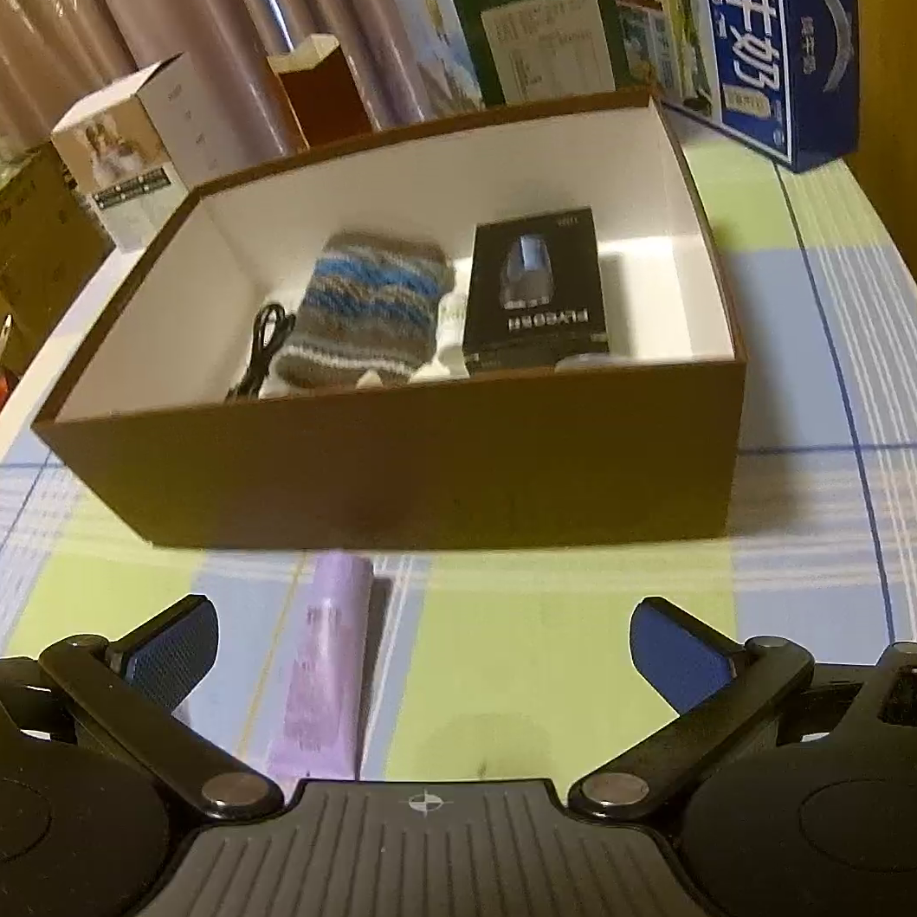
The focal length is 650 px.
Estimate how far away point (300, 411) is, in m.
0.25
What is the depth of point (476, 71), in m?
0.42
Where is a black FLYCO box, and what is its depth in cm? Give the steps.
Position in the image: (534, 311)
Opposite edges: (469, 298), (600, 282)
Span in the image = sqrt((600 - 469)^2 + (298 - 282)^2) = 132 px
Actual span: about 7.6 cm
Distance = focal length * actual span / span in the image = 650 * 7.6 / 132 = 37.4 cm
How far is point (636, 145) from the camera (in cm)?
36.6
